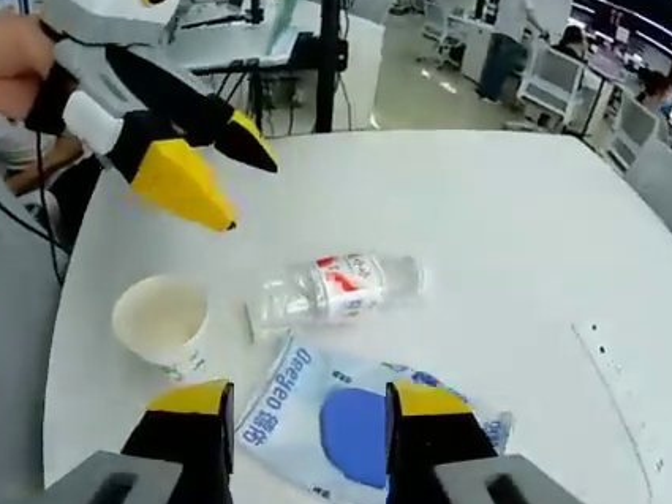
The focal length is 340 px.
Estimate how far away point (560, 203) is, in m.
0.461
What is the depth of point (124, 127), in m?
0.124
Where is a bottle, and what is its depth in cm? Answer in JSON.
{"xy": [328, 291], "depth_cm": 26.6}
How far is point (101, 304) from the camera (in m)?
0.299
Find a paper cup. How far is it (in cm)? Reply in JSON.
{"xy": [160, 316], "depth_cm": 21.7}
